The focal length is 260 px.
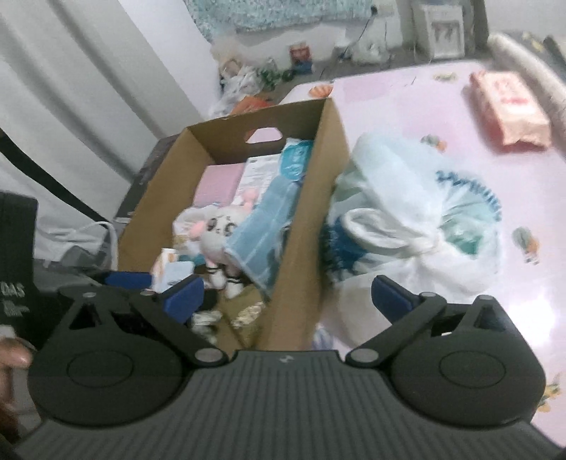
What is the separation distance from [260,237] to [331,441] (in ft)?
0.97

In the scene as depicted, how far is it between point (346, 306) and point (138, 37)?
5.877 feet

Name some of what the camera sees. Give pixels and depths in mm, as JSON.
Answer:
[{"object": "plush", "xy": [217, 230], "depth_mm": 342}]

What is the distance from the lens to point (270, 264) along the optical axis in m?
0.32

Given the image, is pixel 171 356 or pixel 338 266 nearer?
pixel 171 356

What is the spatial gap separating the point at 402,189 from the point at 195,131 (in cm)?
41.8

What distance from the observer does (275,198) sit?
0.35 m

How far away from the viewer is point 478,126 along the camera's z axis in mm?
339

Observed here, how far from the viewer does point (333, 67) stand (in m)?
1.41

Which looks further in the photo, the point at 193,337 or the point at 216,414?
the point at 193,337

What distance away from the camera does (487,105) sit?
305 mm

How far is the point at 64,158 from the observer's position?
107.3 cm

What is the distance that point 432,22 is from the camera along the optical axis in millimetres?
929

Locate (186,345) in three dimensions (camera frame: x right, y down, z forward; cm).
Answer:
(-2.6, 3.2, 6.1)

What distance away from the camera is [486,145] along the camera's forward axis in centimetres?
31.7

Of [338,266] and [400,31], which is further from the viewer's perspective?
[400,31]

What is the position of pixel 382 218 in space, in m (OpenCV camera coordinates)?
(0.090, -0.005, 0.236)

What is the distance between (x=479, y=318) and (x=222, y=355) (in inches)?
3.29
